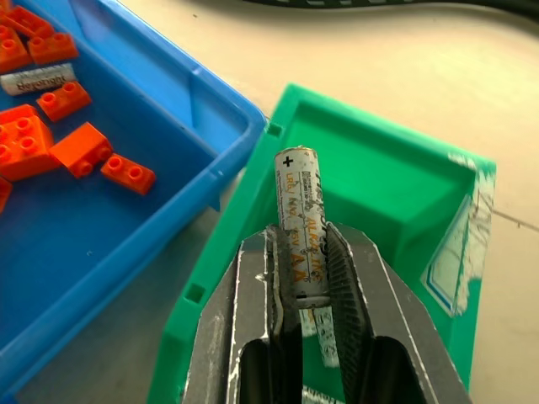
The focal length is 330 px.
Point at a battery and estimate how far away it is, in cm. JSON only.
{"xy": [38, 82], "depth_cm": 22.8}
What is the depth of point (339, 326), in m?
0.07
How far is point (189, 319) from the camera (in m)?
0.12
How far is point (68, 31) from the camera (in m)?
0.25
